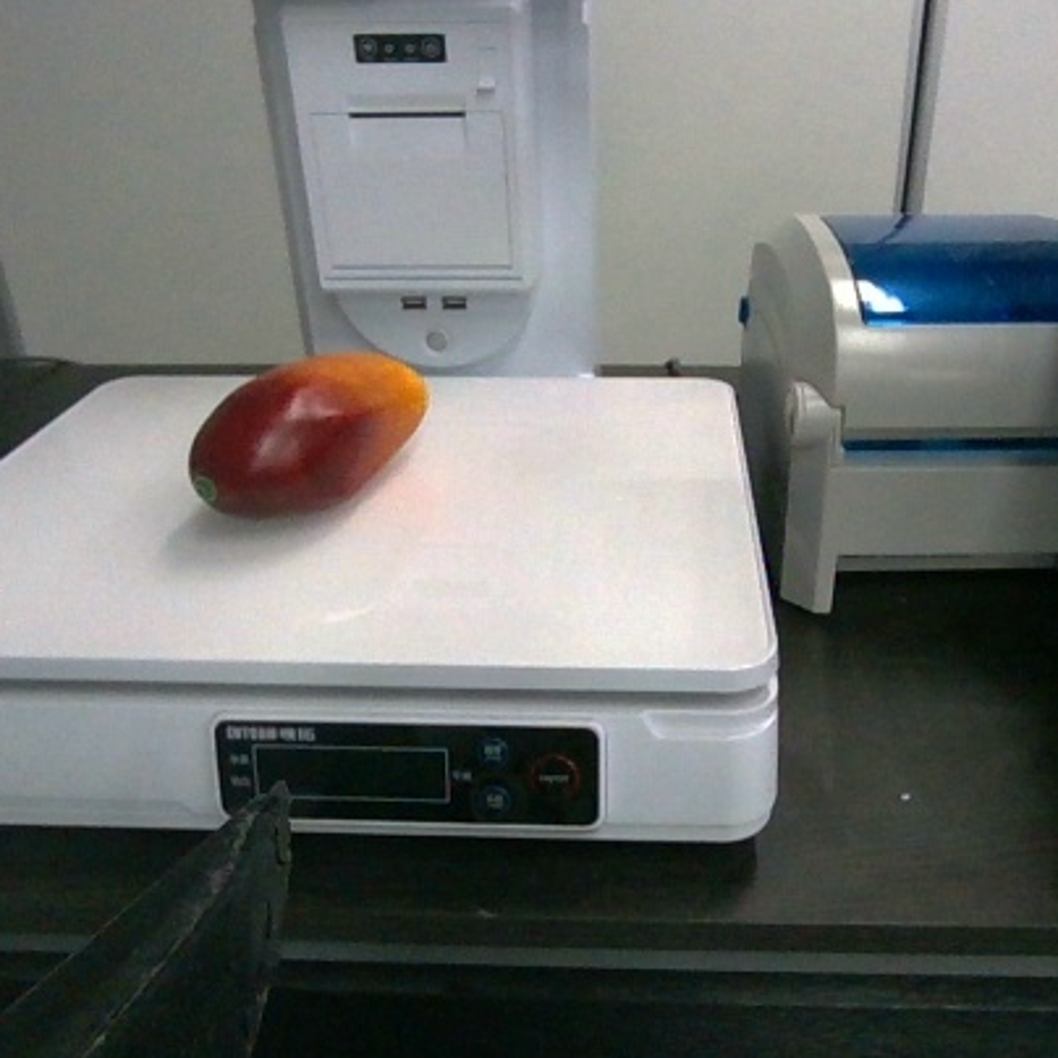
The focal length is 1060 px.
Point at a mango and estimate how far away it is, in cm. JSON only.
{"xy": [307, 436], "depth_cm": 41.7}
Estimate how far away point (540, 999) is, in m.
0.381
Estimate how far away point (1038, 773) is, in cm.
43.8
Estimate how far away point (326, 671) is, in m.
0.353
